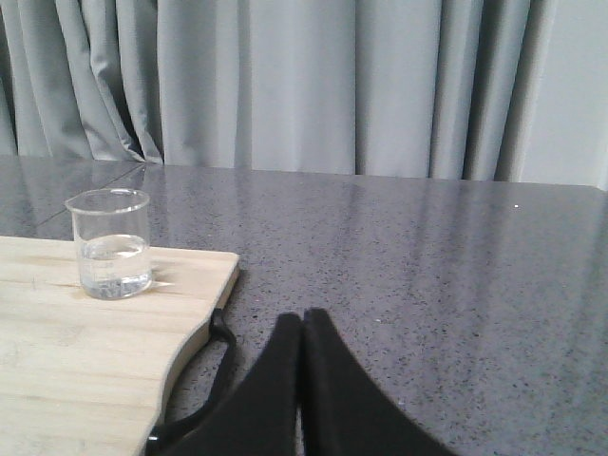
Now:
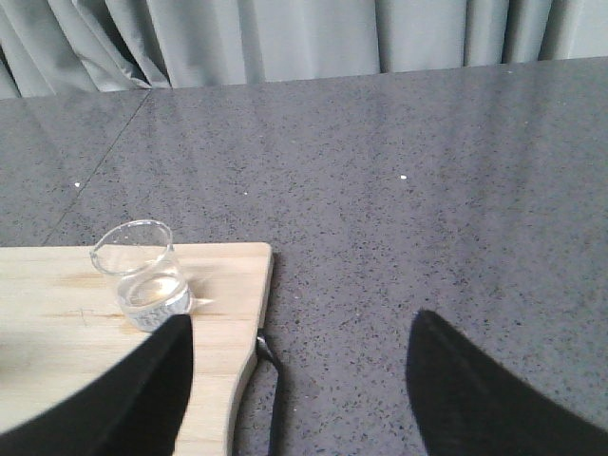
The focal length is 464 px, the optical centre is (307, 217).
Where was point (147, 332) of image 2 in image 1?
[98, 299]
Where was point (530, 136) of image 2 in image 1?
[486, 221]
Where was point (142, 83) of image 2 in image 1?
[137, 156]
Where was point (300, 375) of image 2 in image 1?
[252, 354]
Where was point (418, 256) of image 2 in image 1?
[381, 283]
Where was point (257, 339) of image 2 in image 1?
[213, 316]
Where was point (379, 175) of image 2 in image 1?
[348, 230]
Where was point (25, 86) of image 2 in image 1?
[24, 145]
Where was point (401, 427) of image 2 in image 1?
hidden
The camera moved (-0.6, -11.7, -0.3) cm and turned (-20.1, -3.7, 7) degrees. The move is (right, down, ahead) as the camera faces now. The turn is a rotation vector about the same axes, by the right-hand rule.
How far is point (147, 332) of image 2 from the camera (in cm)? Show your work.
Match in image 1: (98, 299)
Lens distortion: small
Without the rotation = (98, 299) rotated by (20.1, 3.7, -7) degrees = (136, 157)
Parallax in y = 157 − 332 = -175 px
Pixels from centre = 157 − 217 = -60 px
Depth = (focal length × move down − pixels from centre × move ahead) / parallax = (464 × (-11.7) − (-60) × (-0.3)) / (-175) = (-5428.8 − 18) / (-175) = -5446.8 / (-175) = 31.1 cm
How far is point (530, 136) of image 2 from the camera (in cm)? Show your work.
Match in image 1: (486, 221)
Lens distortion: small
Without the rotation = (486, 221) rotated by (20.1, 3.7, -7) degrees = (524, 23)
Parallax in y = 23 − 136 = -113 px
Pixels from centre = 23 − 217 = -194 px
Depth = (focal length × move down − pixels from centre × move ahead) / parallax = (464 × (-11.7) − (-194) × (-0.3)) / (-113) = (-5428.8 − 58.2) / (-113) = -5487 / (-113) = 48.6 cm
